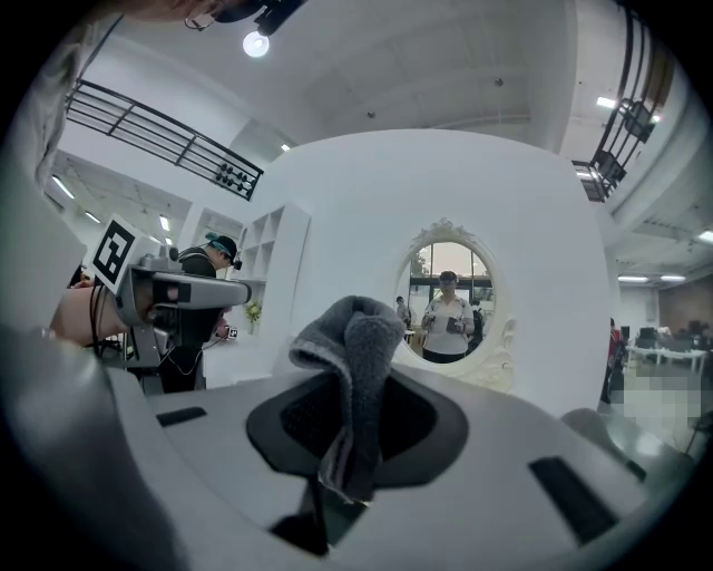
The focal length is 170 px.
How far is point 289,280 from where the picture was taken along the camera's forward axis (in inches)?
51.47

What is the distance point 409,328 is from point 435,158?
1030 mm

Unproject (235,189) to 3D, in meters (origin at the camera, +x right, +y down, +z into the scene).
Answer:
(-2.634, -1.957, 2.854)

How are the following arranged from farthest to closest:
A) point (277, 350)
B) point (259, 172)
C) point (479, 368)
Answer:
point (259, 172), point (277, 350), point (479, 368)

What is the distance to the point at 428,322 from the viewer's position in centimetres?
73.6

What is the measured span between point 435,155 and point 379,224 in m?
0.600

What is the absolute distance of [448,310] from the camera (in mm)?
701

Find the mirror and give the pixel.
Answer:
[446, 301]

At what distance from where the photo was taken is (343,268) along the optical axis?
1072 mm

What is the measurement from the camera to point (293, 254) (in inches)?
53.00

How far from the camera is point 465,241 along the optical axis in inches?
26.43

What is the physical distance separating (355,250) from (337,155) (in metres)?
1.271

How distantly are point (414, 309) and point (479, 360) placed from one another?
1.183ft

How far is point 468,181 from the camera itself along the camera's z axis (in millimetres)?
724

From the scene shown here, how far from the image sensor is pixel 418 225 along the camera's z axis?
836 millimetres

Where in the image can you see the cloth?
(351, 335)

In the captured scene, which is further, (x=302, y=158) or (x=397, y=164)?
(x=302, y=158)

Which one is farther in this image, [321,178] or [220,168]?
[220,168]

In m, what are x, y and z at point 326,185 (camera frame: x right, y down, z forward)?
(-0.305, -0.904, 1.463)
